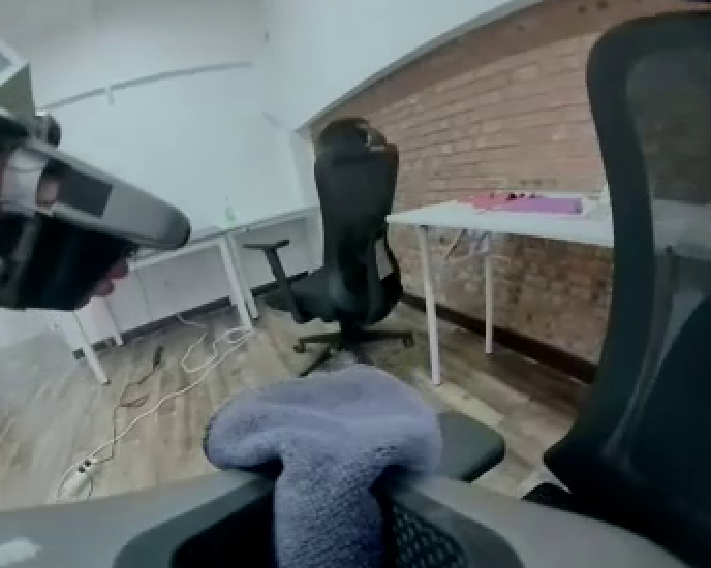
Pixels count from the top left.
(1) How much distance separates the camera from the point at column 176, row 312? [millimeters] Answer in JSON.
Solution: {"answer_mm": 2522}
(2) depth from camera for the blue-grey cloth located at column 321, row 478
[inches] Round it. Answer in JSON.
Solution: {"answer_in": 3}
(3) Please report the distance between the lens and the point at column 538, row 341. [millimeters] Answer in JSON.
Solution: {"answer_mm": 1272}
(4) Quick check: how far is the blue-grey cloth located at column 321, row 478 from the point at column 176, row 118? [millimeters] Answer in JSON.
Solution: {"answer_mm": 2906}
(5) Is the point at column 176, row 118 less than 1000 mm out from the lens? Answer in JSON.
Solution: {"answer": false}
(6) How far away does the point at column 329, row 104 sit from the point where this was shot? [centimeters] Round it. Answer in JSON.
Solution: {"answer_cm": 193}
